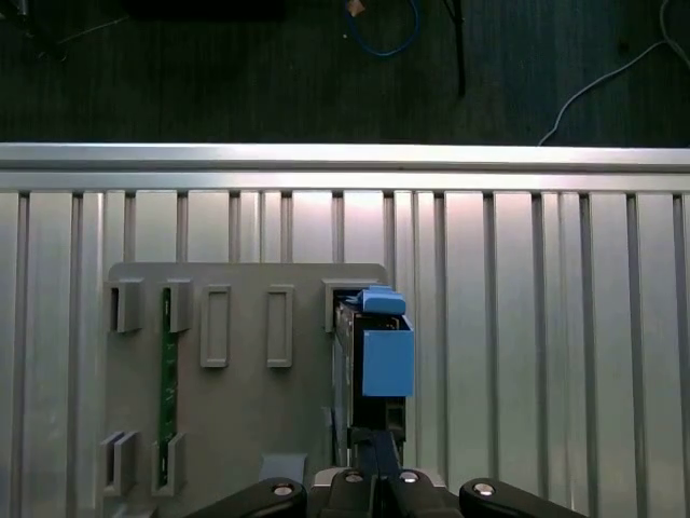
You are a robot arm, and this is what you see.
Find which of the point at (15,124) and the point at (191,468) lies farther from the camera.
point at (15,124)
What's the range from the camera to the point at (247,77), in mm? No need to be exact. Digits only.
1133
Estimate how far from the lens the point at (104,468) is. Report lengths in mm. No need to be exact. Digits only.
283
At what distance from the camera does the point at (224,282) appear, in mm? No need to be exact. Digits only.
313
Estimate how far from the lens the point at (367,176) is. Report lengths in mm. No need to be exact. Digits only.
332
